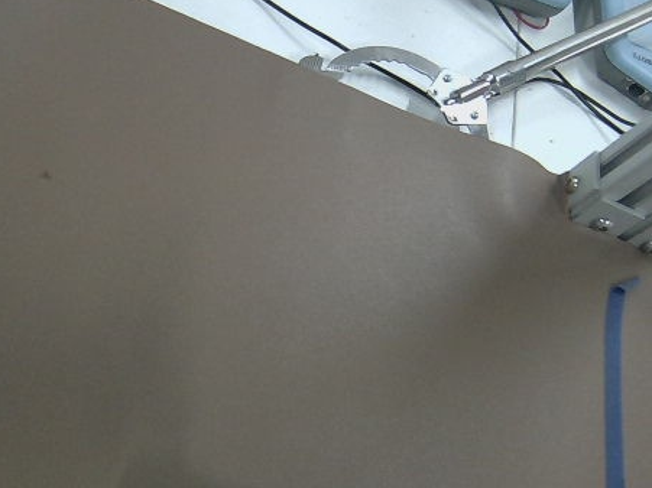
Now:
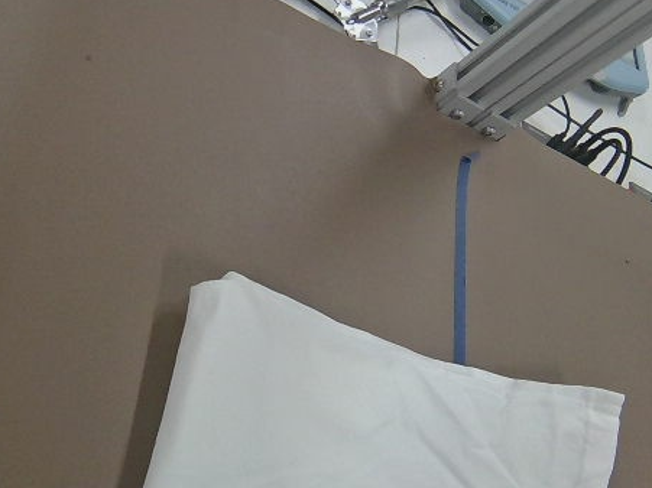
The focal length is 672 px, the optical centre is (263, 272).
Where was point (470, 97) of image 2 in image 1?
[621, 201]
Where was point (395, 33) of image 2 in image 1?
[511, 112]
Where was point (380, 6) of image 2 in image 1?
[490, 80]
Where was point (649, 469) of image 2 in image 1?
out of view
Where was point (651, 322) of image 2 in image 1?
out of view
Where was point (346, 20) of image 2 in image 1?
[443, 101]
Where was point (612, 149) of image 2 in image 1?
out of view
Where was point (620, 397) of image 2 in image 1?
out of view
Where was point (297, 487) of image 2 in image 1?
out of view
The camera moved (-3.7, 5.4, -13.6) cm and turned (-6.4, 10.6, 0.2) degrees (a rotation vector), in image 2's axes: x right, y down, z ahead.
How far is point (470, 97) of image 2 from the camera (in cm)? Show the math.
In image 1: (621, 201)
Lens distortion: small
With the camera's turn undone = (621, 201) rotated by (6.4, -10.6, -0.2) degrees = (478, 131)
Shift in y = 131 - 97 = 34 px
Pixels from centre = 131 - 272 = -141 px
Depth = (focal length * move down - pixels from centre * move ahead) / shift = (672 * 5.4 - (-141) * (-13.6)) / 34 = (3628.8 - 1917.6) / 34 = 1711.2 / 34 = 50.3 cm
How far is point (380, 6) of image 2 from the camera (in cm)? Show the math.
In image 1: (490, 80)
Lens distortion: small
With the camera's turn undone = (490, 80) rotated by (6.4, -10.6, -0.2) degrees = (363, 6)
Shift in x = 363 - 380 = -17 px
Pixels from centre = 363 - 263 = 100 px
Depth = (focal length * move right - pixels from centre * move ahead) / shift = (672 * (-3.7) - 100 * (-13.6)) / (-17) = (-2486.4 - (-1360)) / (-17) = -1126.4 / (-17) = 66.3 cm
